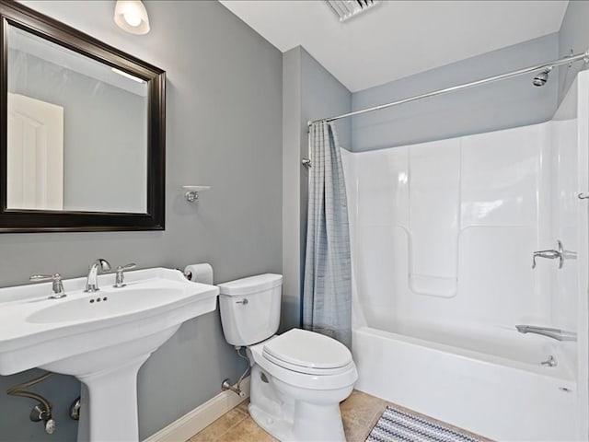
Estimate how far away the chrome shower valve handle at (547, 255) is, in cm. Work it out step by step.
Opposite edges: (532, 256), (564, 256)
Real span ~ 16.8 cm
Span in pixels = 564 - 532 = 32 px
Focal length ~ 300 px
Distance from the camera = focal length * real span / span in pixels = 300 * 16.8 / 32 = 157.5 cm
